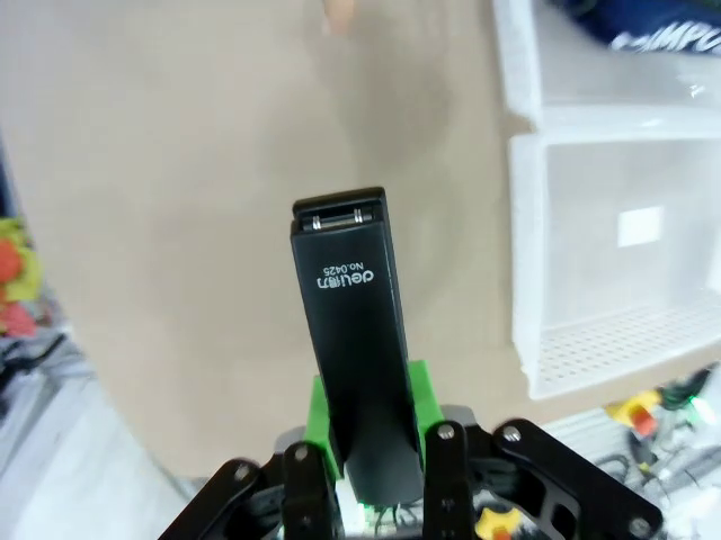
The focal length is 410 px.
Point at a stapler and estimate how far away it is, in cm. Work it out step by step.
Location: (350, 326)
Edge pixels: (317, 357), (406, 343)
Span in pixels = √((406 - 317)² + (357 - 343)²) = 90 px
Physical span ≈ 2.7 cm
Depth = focal length · physical span / span in pixels = 410 · 2.7 / 90 = 12.3 cm
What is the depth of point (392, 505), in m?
0.139
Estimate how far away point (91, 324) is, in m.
0.348
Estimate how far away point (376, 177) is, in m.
0.301
